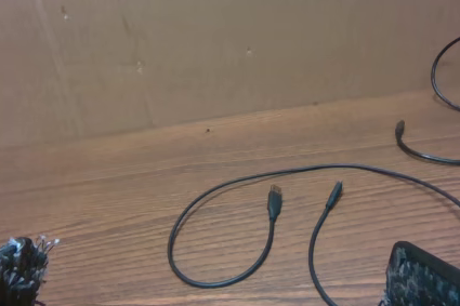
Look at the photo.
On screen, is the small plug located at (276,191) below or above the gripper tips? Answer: Above
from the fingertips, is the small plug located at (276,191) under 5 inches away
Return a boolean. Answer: False
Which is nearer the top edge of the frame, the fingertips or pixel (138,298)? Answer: The fingertips
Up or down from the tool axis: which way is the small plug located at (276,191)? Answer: Down
